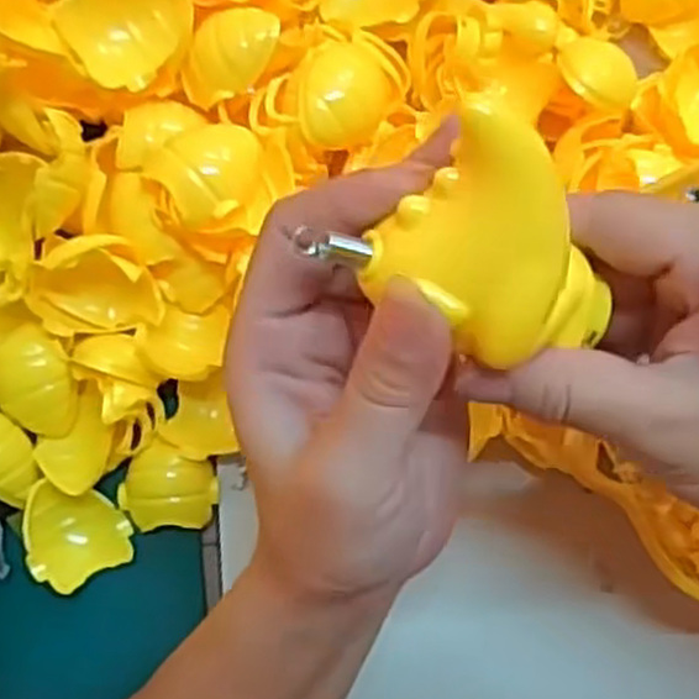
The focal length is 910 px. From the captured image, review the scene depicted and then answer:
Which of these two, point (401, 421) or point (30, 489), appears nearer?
point (401, 421)

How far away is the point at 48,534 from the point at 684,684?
0.903 ft

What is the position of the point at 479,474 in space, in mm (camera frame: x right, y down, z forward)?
(59, 56, 399)

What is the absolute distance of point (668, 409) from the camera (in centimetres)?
22.3

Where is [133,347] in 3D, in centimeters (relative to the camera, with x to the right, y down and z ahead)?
(-8.3, 0.0, 37.5)

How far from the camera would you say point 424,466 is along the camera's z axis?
0.250m

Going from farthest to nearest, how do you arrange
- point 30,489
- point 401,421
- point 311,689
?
point 30,489 → point 311,689 → point 401,421

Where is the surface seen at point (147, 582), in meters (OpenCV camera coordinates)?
(-0.084, 0.099, 0.392)

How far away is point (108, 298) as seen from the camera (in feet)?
1.233

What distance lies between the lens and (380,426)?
0.727 feet

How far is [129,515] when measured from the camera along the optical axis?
0.391m

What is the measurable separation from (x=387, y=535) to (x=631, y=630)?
7.88 inches

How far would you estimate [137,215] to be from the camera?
1.214 feet

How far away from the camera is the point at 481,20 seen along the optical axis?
376 mm

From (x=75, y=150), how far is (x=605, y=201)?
8.18 inches

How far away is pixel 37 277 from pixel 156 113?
3.08 inches

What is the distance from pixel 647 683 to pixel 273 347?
24.5 cm

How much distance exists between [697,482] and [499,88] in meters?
0.219

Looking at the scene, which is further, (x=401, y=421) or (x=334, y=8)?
(x=334, y=8)

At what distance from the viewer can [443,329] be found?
0.213 metres

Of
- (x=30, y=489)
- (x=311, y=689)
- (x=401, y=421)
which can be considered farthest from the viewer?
(x=30, y=489)

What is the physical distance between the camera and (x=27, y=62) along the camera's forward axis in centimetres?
35.3
